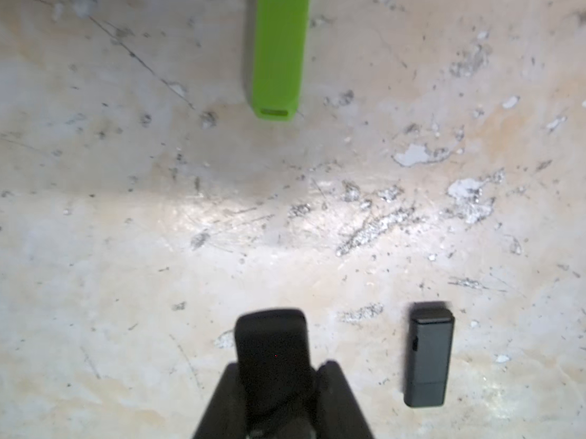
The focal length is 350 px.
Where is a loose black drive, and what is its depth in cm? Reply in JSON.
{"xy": [427, 354], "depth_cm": 17.2}
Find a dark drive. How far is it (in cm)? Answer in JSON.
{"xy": [270, 341], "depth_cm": 8.6}
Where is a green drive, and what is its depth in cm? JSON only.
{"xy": [279, 23], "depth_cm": 12.5}
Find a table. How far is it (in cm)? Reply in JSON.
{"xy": [16, 244], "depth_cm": 15.6}
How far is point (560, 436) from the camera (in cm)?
20.2
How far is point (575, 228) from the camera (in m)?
0.162
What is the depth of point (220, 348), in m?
0.177
